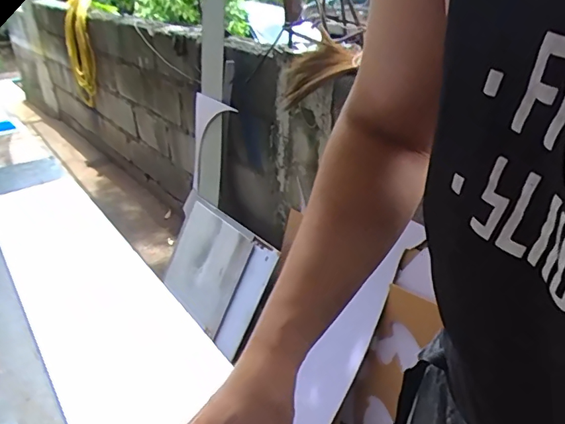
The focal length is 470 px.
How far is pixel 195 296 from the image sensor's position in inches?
71.05

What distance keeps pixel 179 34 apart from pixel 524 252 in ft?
7.05

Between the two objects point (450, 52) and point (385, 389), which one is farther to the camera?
point (385, 389)

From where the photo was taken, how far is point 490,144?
0.853 ft

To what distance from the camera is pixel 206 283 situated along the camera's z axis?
1820 mm

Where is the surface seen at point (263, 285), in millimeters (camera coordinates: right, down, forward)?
(-69, 262, 1662)

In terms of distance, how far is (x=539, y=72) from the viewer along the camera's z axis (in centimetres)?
22.8

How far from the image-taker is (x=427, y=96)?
40.2 centimetres

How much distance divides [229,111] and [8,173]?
0.82 m

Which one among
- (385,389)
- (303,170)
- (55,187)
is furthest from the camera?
(303,170)

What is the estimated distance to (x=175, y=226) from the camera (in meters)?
2.62

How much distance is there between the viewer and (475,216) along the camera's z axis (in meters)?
0.28

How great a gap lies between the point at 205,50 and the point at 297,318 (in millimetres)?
1884

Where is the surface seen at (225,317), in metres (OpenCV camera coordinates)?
(-0.211, 0.389, 1.712)

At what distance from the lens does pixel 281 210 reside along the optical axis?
5.785 ft

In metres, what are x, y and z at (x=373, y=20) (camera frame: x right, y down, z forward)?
(0.067, -0.143, 0.363)

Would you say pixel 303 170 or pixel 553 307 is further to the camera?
pixel 303 170

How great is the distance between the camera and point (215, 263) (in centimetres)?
182.9

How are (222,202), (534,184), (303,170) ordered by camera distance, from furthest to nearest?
(222,202), (303,170), (534,184)

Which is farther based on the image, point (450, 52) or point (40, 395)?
point (40, 395)

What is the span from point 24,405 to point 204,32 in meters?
1.76

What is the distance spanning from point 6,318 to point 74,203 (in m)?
0.44

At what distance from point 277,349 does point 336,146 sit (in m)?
0.18
